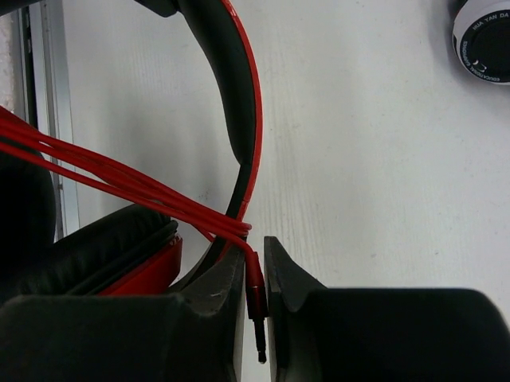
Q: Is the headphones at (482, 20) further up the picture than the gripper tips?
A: yes
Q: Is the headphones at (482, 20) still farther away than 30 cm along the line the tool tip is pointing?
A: no
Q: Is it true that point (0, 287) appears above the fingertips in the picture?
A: no
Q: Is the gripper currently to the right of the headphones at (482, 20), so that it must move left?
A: no
